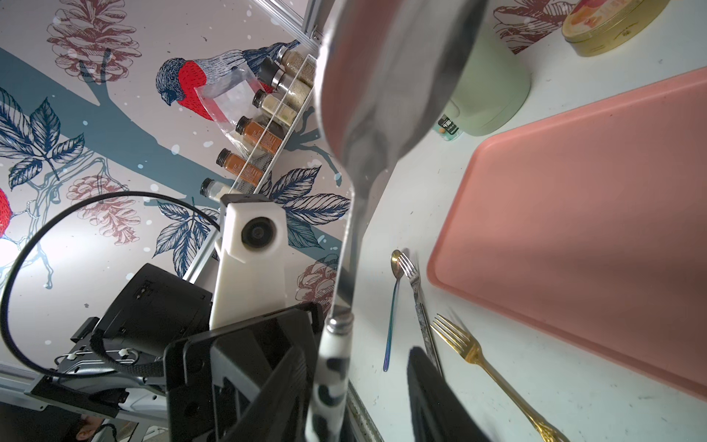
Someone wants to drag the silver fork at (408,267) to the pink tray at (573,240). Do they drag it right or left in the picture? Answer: right
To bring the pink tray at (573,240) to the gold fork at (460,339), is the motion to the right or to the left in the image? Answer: left
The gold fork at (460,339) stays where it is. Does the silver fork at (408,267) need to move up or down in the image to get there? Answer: down
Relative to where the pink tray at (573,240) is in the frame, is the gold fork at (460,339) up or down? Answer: down
